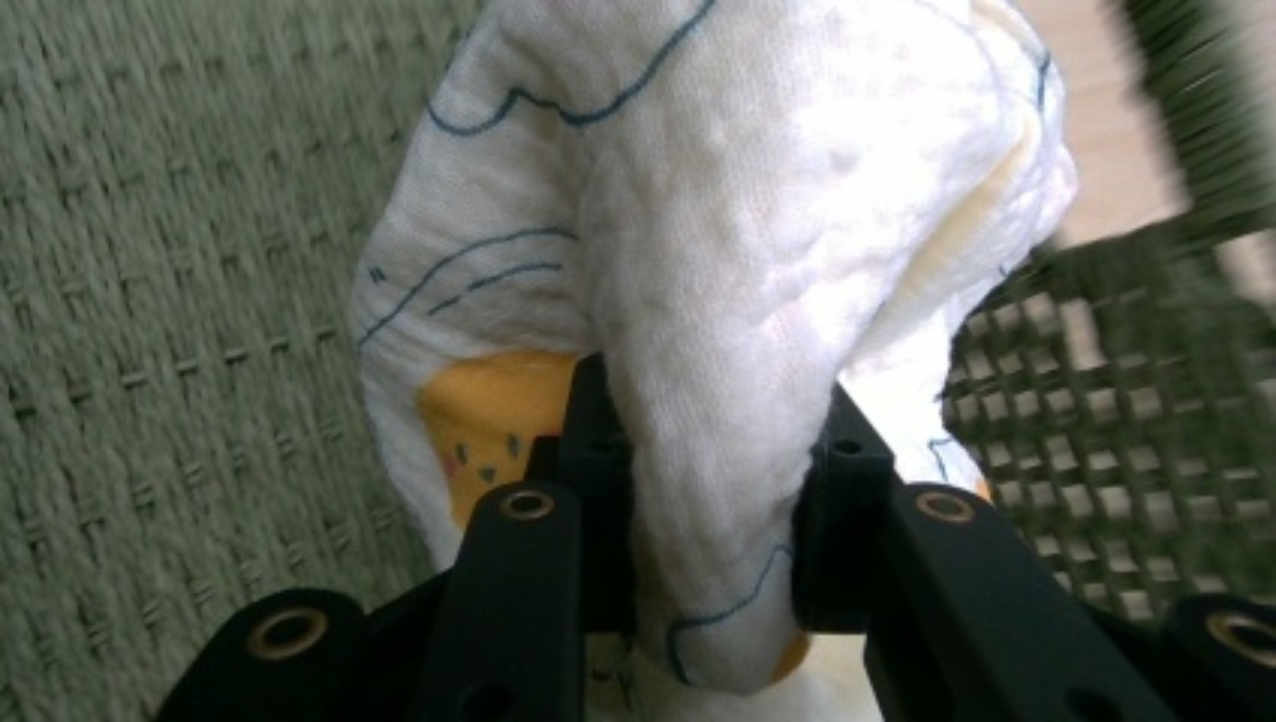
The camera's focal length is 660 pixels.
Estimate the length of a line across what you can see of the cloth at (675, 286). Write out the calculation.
Real size ≈ 8.8 cm
Edges: (396, 194), (944, 375)
Apparent size = √((944 − 396)² + (375 − 194)²) = 577 px
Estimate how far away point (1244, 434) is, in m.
0.139
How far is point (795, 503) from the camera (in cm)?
7.9
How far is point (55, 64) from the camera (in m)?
0.155
